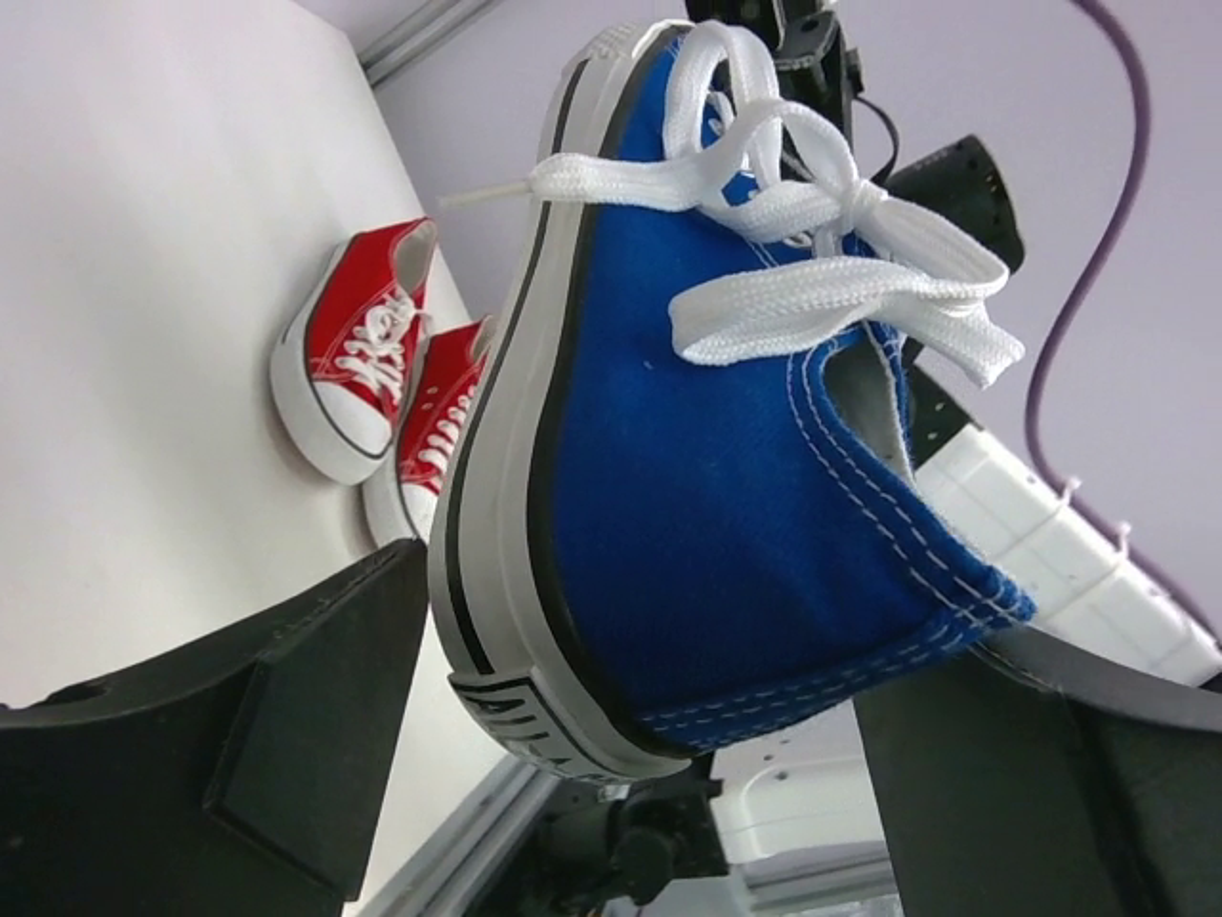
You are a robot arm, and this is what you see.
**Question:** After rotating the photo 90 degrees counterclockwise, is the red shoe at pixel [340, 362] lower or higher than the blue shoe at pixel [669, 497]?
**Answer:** lower

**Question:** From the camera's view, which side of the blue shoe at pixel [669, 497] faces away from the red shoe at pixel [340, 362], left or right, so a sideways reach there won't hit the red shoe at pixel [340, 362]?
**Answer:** right

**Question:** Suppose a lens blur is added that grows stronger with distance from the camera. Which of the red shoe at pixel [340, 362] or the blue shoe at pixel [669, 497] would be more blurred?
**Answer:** the red shoe

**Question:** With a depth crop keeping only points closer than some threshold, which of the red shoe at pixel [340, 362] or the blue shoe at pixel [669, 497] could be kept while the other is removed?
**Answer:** the blue shoe

